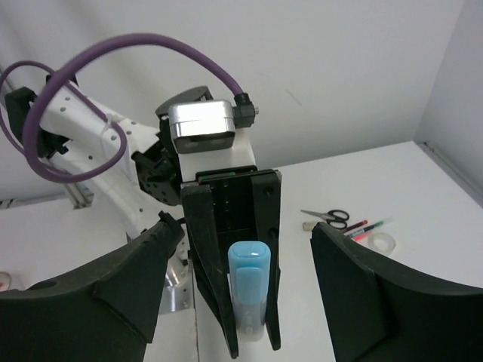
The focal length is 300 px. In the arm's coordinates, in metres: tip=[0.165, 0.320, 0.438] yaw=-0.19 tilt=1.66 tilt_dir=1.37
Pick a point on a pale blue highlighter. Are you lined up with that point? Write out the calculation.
Pale blue highlighter: at (249, 256)
Spot straight below the gripper: (244, 249)
Gap right in the image: about 0.003 m
Gap up in the image: about -0.005 m
Image right, in the arm's axes = (cos(yaw), sin(yaw)) = (cos(-0.19), sin(-0.19)) = (0.982, -0.189)
Image up, in the arm's axes = (-sin(yaw), cos(yaw)) = (0.189, 0.982)
Move = gap right * image right + gap up * image up = 0.003 * (0.982, -0.189) + (-0.005) * (0.189, 0.982) = (0.002, -0.005) m
Goal = tip + move = (0.165, 0.320) + (0.002, -0.005) = (0.167, 0.315) m
Distance to move = sqrt(0.002^2 + (-0.005)^2) = 0.005 m
Lined up (within 0.02 m)? 0.005 < 0.02, so yes
